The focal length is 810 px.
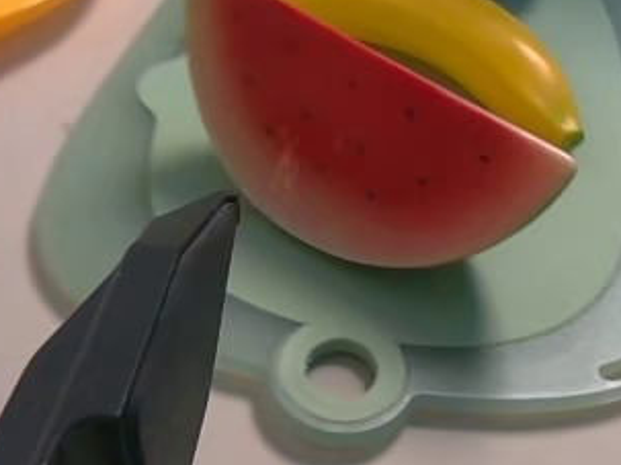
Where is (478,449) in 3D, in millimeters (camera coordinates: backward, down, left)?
(-193, 52, -40)

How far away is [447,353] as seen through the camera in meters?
0.21

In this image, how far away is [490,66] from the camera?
0.26 m

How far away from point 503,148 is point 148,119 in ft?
0.44

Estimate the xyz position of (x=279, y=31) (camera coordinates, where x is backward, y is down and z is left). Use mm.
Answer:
(-213, -53, 8)

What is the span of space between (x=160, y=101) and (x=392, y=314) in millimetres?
117

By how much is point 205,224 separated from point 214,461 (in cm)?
9.4

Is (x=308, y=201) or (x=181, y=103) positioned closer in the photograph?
(x=308, y=201)

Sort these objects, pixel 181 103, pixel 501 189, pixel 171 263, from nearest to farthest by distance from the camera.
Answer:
pixel 171 263 < pixel 501 189 < pixel 181 103

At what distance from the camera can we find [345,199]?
0.696ft

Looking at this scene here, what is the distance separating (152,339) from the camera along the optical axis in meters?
0.09

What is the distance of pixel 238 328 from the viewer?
8.34 inches

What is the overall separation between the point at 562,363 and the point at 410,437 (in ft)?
0.15

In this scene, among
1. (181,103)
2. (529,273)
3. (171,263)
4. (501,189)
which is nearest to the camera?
(171,263)

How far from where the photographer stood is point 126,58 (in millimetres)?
300

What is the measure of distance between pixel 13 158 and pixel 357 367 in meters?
0.13

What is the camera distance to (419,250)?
0.20m

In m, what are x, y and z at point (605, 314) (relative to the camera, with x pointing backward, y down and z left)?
(-0.218, 0.023, -0.082)

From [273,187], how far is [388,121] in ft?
0.14

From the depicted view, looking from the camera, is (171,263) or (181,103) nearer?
(171,263)

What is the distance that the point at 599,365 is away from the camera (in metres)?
0.21

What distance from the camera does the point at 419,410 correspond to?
0.655ft

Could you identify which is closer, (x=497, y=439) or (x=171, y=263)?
(x=171, y=263)
